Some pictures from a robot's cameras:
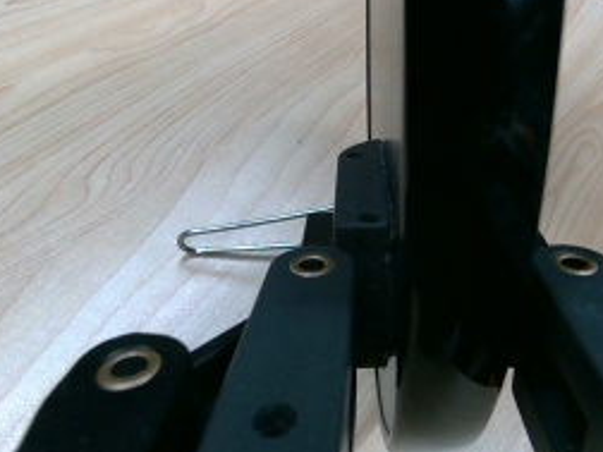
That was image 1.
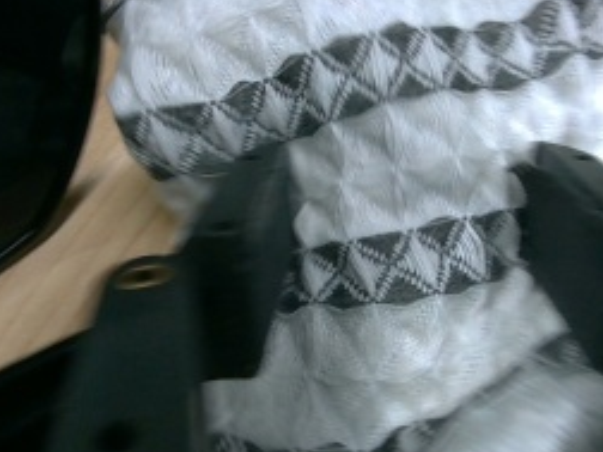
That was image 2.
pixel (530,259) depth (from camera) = 3.6 inches.
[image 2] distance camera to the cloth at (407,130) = 3.6 inches.
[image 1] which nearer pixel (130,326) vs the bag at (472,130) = The bag at (472,130).
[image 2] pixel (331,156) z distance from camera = 3.7 inches.
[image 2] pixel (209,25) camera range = 3.6 inches.
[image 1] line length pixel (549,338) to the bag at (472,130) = 1.3 inches.
